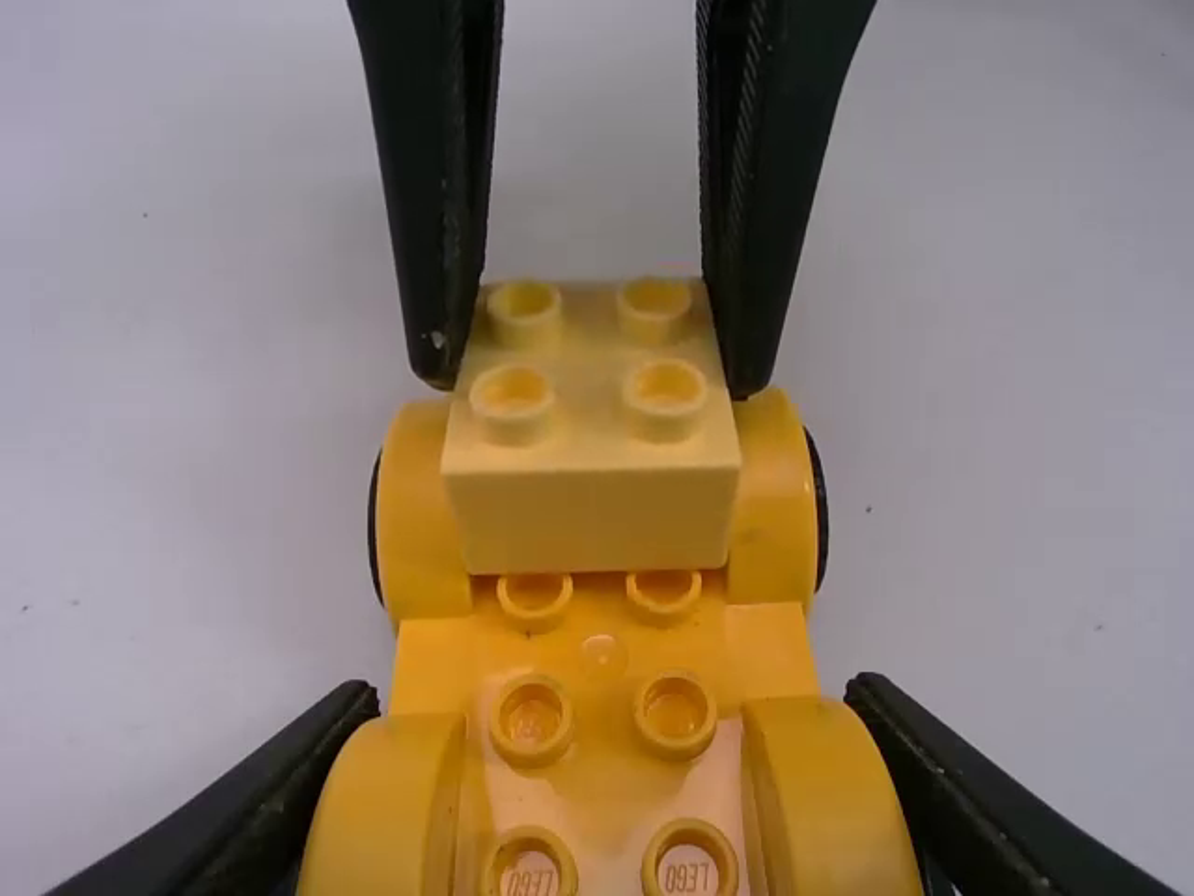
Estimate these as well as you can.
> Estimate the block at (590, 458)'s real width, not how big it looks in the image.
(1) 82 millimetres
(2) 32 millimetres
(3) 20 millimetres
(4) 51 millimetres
2
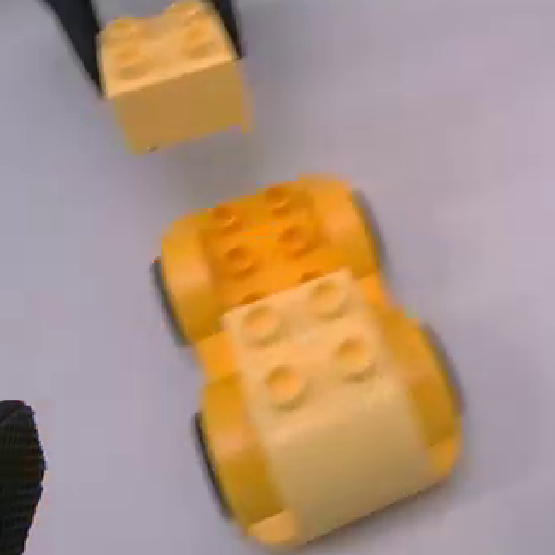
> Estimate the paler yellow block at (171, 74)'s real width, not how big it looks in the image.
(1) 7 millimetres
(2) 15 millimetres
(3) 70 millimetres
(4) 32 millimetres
4
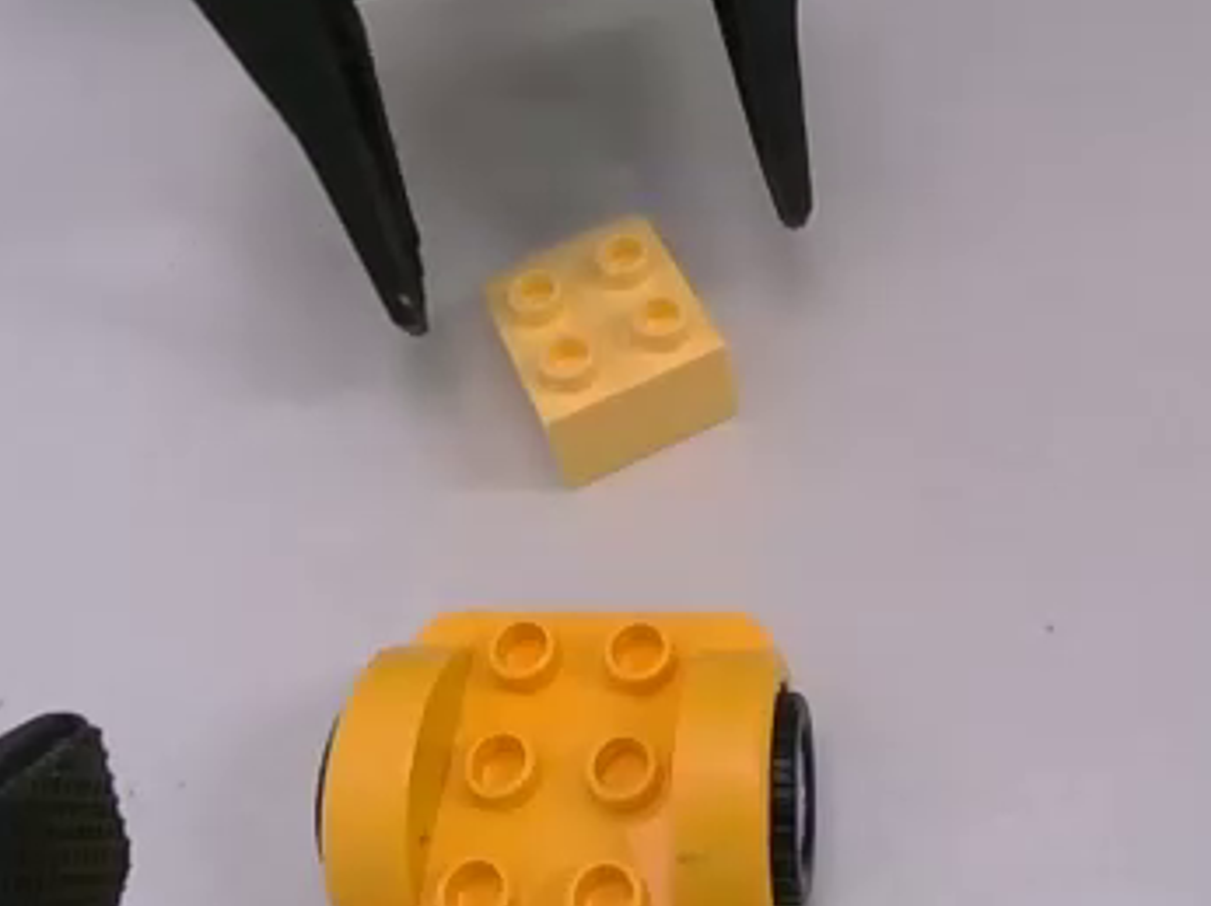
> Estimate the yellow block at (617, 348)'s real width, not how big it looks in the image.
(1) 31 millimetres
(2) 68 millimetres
1
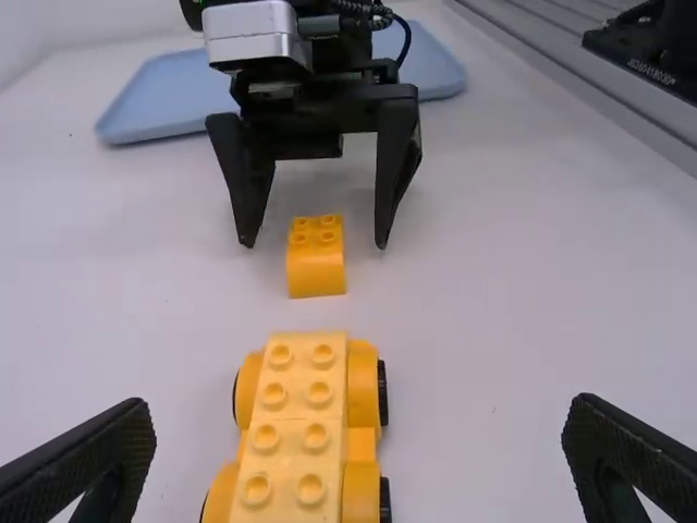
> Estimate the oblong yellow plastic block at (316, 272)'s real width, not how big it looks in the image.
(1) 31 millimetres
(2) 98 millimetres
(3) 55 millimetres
1
